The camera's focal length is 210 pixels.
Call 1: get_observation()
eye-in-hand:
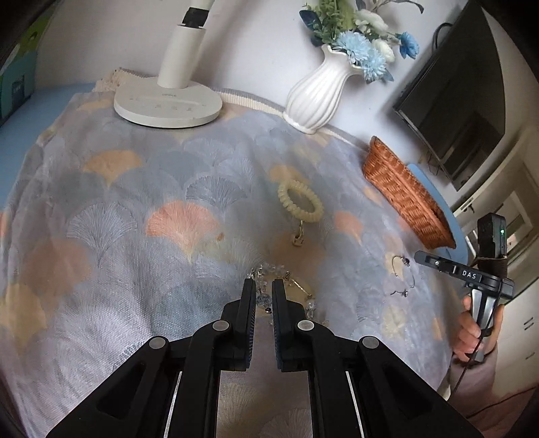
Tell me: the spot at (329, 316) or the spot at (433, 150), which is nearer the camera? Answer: The spot at (329, 316) is closest.
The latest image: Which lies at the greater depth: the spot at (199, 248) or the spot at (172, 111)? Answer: I think the spot at (172, 111).
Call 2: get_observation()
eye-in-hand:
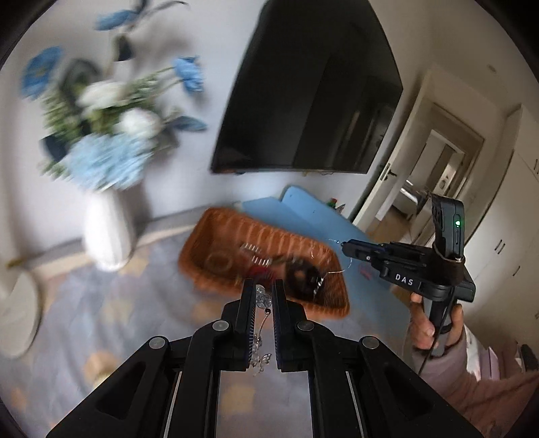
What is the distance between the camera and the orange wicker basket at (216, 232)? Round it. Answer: About 0.42 m from the camera.
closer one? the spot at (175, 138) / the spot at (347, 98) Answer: Closer: the spot at (175, 138)
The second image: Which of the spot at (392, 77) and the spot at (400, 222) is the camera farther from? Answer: The spot at (400, 222) is more distant.
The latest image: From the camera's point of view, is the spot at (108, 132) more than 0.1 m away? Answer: Yes
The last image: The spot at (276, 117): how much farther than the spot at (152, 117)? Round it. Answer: 0.14 m more distance.
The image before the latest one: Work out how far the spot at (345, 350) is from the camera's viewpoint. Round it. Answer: Somewhere near 0.07 m.
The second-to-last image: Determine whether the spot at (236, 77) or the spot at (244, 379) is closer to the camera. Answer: Closer: the spot at (244, 379)
